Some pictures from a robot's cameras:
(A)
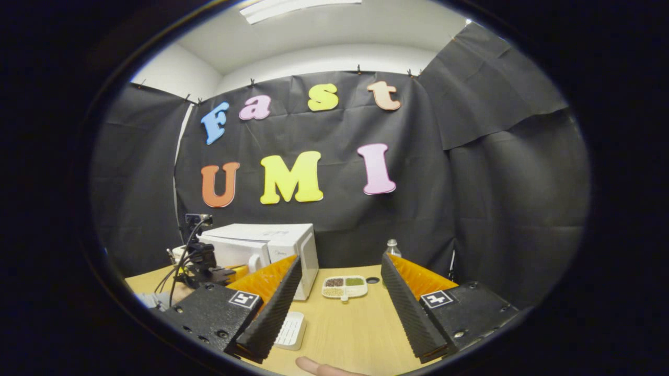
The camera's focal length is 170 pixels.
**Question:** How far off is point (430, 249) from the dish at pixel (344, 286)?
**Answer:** Around 55.2 centimeters.

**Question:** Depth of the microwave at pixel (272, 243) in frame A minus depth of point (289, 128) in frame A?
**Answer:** About -47.9 centimeters.

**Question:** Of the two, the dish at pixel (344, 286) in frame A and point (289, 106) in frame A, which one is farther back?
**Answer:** Point (289, 106) in frame A sits farther back.

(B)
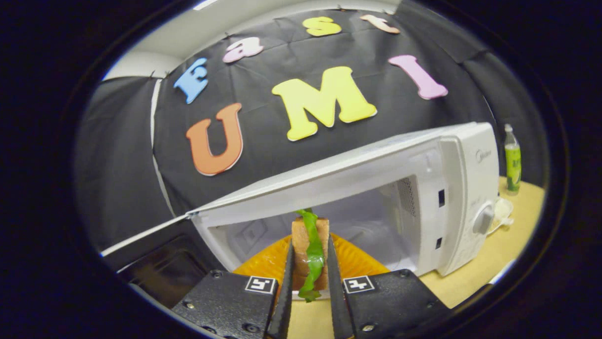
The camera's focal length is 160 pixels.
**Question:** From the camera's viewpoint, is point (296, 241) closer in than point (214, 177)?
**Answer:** Yes

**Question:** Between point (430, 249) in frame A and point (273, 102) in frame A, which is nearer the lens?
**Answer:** Point (430, 249) in frame A, by the look of it.

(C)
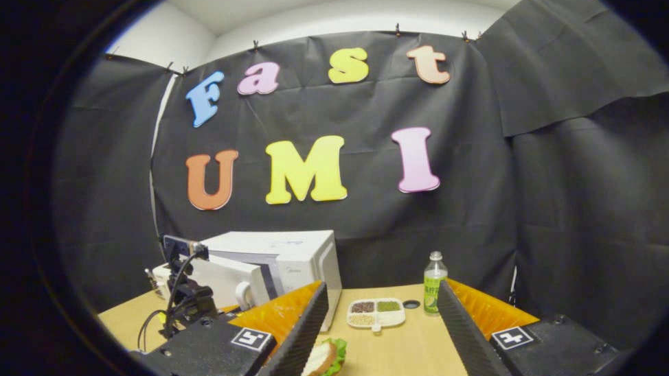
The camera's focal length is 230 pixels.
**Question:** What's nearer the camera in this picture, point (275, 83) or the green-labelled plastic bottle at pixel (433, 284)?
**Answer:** The green-labelled plastic bottle at pixel (433, 284) is nearer the lens.

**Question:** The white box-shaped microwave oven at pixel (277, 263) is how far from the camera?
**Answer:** Depth: 44.9 centimeters.

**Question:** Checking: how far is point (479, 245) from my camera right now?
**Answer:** Looks like 71.4 centimeters.

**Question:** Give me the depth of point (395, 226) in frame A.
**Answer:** Roughly 80.2 centimeters from the viewpoint.

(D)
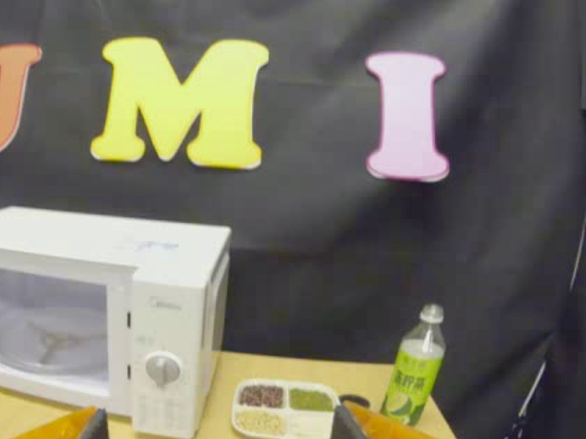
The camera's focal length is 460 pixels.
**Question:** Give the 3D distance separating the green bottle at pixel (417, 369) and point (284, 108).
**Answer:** About 59.3 centimeters, straight-line.

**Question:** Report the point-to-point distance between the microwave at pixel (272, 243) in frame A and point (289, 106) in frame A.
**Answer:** Approximately 93.0 centimeters.

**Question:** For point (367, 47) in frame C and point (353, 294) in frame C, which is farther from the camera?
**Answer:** Point (367, 47) in frame C is further.

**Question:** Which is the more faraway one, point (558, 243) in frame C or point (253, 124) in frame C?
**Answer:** Point (253, 124) in frame C is the farther one.

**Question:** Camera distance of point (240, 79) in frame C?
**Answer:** Somewhere near 99.1 centimeters.

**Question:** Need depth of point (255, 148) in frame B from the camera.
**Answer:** It's roughly 61.0 centimeters from the lens.

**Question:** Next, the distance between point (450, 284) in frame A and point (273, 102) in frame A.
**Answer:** It's about 123.5 centimeters.

